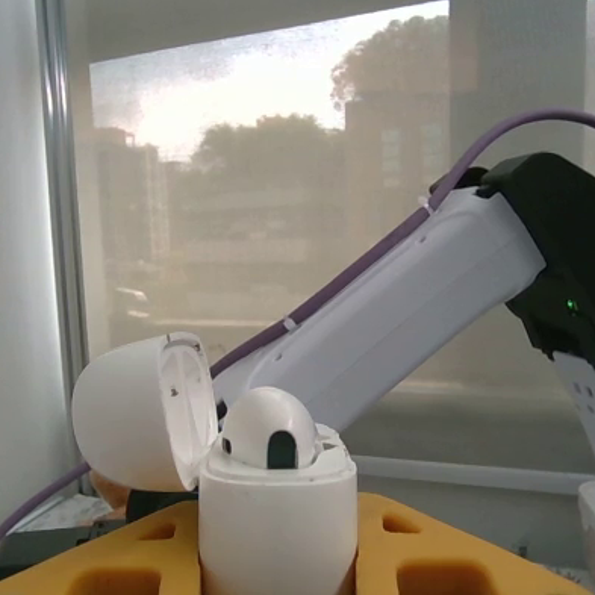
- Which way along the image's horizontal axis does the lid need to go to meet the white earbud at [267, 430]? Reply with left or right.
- right
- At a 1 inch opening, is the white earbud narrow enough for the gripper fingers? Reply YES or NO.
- YES
